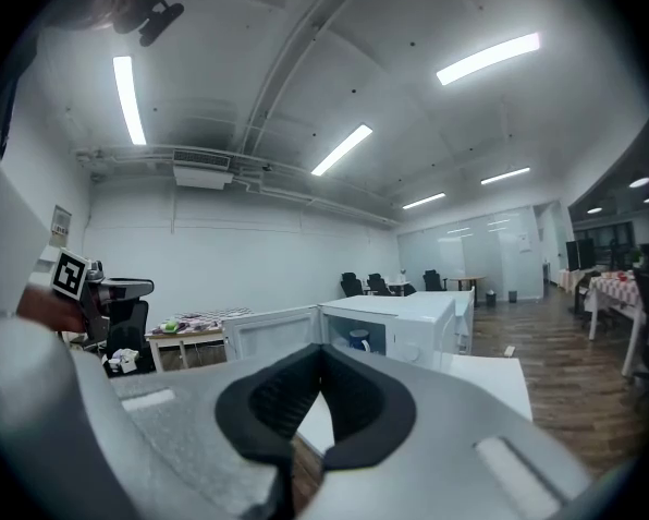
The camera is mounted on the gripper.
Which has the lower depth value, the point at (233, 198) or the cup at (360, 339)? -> the cup at (360, 339)
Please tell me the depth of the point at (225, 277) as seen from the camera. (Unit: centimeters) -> Somewhere near 293 centimeters.
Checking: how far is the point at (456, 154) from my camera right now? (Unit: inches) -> Maybe 125 inches.
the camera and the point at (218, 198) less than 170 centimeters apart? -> Nope.
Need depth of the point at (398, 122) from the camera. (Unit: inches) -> Looks like 99 inches.
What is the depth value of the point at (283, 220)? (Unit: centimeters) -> I'd say 378 centimeters.
